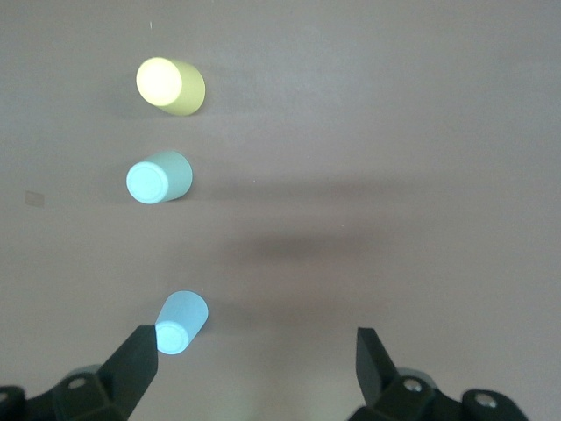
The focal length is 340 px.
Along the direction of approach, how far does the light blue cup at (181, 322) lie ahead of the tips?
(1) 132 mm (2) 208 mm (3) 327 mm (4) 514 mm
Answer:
(3)
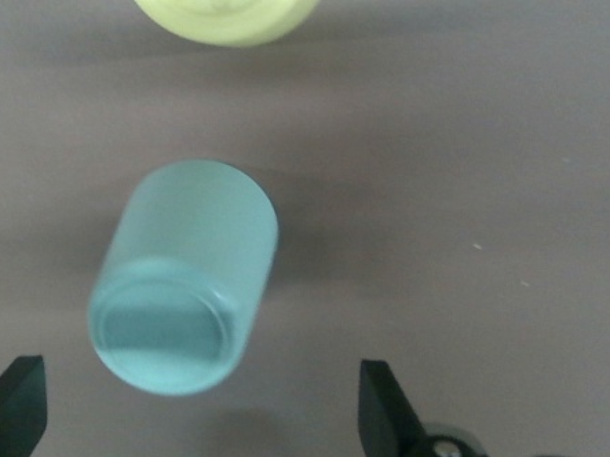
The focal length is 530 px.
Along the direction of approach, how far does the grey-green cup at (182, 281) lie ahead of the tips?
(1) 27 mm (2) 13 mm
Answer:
(2)
